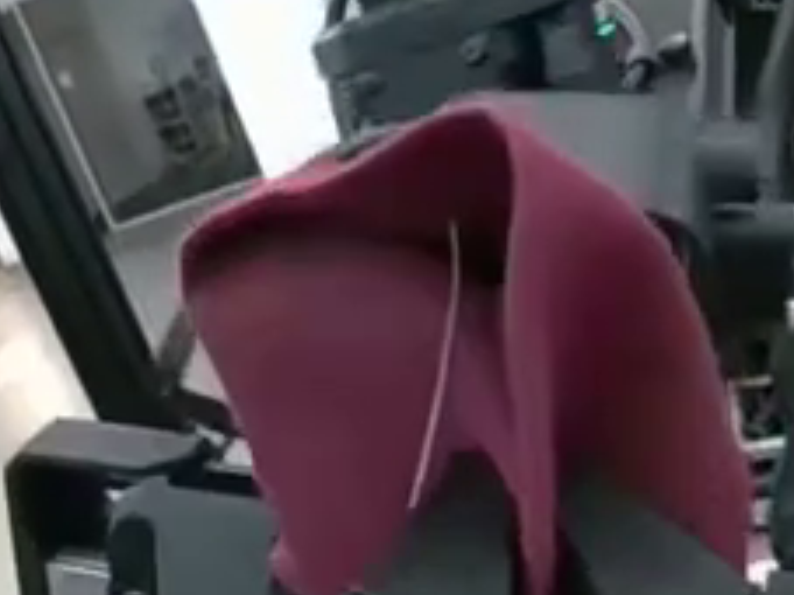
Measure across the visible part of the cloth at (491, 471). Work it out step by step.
Physical size ≈ 4.3 cm
Edges: (281, 547), (722, 389)
Size in pixels = sqrt((722 - 281)^2 + (547 - 389)^2) = 468 px
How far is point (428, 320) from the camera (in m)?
0.099
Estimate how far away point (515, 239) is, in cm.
9.1
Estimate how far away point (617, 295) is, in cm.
9.7
